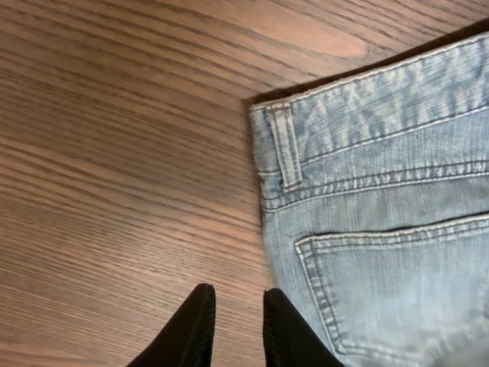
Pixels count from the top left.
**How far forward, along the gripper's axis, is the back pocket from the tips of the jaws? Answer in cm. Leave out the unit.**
11.5

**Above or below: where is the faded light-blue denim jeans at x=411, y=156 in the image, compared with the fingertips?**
Above.

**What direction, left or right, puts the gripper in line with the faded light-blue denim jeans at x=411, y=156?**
right

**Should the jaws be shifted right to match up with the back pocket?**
Yes.

